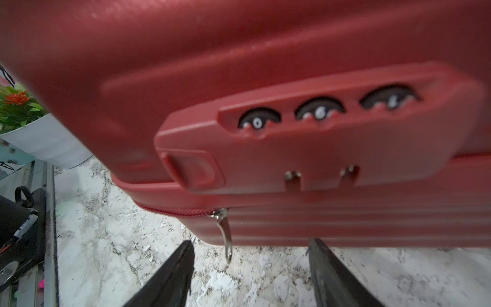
Operator: Gripper needs to go left or right to reach the zipper track near [176, 212]?
Robot: left
Operator: The gripper needs to line up with the suitcase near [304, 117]; what side-to-side move does that take?
Robot: right by 1.9 cm
Operator: Along the gripper's pointing direction, how far is the fingertip plane from the zipper track near [176, 212]?
Robot: 2.4 cm
Operator: Along the viewing direction, how far away is the suitcase?
Robot: 5.8 cm
